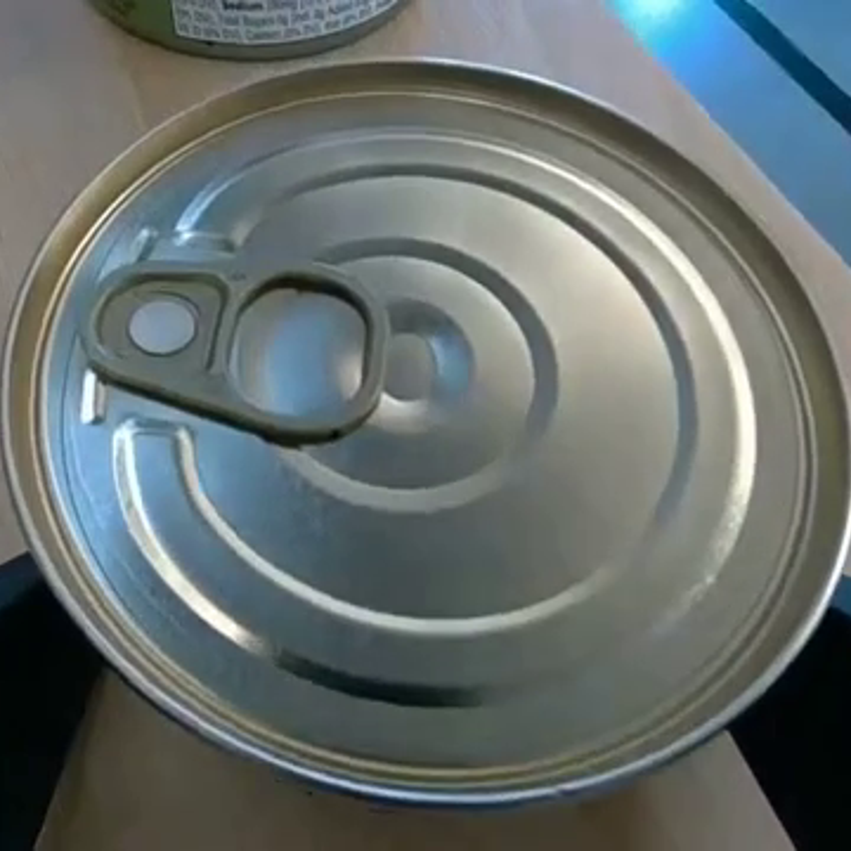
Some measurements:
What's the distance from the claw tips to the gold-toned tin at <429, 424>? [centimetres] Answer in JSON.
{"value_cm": 3.6}
